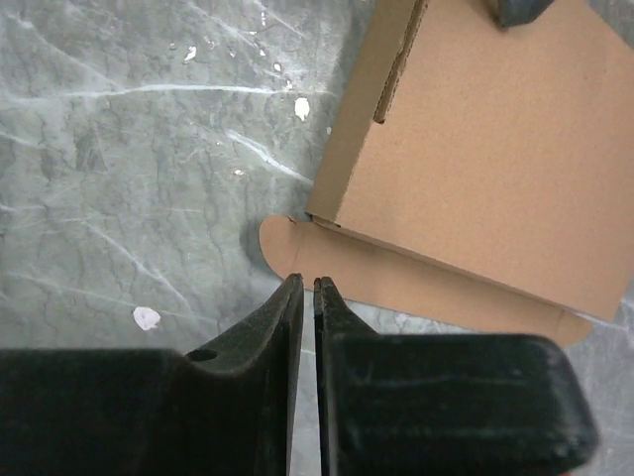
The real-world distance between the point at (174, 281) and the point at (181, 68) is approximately 8.1 centimetres.
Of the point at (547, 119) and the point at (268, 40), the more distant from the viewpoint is the point at (547, 119).
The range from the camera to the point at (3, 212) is 13.0 centimetres.
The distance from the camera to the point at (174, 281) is 15.7 centimetres.
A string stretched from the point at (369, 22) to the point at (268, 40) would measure 4.6 centimetres.
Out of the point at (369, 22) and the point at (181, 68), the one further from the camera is the point at (369, 22).
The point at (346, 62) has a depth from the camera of 16.6 centimetres.
